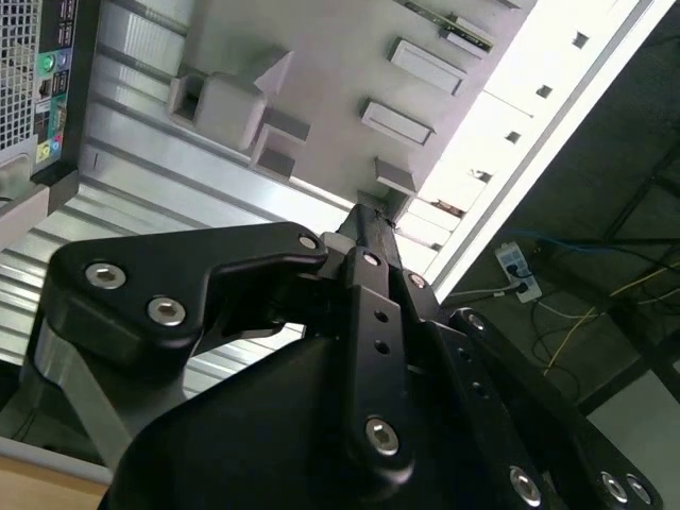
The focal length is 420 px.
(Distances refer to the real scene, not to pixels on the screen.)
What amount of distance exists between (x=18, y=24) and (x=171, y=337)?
285 mm

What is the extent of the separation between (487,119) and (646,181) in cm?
114.6

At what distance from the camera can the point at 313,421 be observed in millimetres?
70

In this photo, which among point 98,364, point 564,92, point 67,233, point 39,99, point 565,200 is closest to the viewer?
point 98,364

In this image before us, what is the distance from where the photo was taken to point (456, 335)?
10.1cm

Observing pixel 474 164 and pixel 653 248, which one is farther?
pixel 653 248

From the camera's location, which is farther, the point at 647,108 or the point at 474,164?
the point at 647,108

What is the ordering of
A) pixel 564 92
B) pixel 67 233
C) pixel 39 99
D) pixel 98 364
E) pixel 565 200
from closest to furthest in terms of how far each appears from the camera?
pixel 98 364 → pixel 39 99 → pixel 564 92 → pixel 67 233 → pixel 565 200

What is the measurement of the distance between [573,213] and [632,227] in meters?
0.19

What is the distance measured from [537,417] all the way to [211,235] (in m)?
0.09

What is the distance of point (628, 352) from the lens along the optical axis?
60.44 inches

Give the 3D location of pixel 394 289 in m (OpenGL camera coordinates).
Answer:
(0.017, -0.011, -0.125)

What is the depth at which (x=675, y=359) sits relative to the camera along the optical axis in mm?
1202

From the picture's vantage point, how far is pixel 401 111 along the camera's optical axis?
0.33 metres

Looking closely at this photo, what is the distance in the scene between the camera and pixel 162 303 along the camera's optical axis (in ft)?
0.24

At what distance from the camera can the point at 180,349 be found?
0.07m

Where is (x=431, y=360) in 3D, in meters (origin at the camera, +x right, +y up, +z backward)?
(0.021, -0.025, -0.096)

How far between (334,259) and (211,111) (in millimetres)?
120

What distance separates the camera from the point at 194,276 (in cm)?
8.2

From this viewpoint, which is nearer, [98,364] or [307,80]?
[98,364]

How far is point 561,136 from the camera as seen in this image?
0.34 m

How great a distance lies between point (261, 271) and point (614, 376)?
1.92m

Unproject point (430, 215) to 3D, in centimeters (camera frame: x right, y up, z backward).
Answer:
(8.5, 3.5, -38.8)
